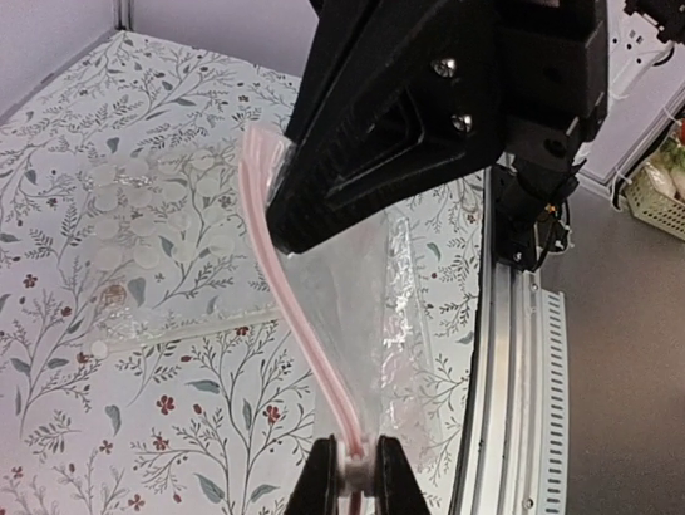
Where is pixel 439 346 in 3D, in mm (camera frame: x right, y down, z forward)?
(104, 96, 447)

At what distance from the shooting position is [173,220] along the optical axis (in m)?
0.456

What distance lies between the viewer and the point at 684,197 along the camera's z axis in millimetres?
627

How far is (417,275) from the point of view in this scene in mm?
493

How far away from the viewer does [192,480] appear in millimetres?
315

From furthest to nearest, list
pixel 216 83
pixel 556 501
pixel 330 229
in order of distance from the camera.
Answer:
pixel 216 83 → pixel 556 501 → pixel 330 229

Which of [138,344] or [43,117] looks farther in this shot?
[43,117]

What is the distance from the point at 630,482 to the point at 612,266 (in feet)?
1.123

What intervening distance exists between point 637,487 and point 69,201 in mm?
768

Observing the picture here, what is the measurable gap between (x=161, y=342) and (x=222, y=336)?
0.060 m

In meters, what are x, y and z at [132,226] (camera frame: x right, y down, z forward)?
(-0.234, -0.032, 0.437)

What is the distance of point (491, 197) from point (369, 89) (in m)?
0.552

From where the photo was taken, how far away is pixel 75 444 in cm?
30.2

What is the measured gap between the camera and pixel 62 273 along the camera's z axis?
0.385 metres

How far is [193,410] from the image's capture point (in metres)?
0.351

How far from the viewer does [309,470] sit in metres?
0.079

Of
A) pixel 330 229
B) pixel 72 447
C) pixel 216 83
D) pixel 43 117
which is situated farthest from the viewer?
pixel 216 83

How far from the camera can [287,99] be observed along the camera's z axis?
24.72 inches

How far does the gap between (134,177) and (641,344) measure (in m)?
0.732

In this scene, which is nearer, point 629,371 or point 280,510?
point 280,510

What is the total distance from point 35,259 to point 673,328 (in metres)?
0.899

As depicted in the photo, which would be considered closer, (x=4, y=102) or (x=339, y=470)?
(x=339, y=470)

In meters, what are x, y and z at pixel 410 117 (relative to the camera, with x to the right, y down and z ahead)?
(0.022, -0.044, 0.130)
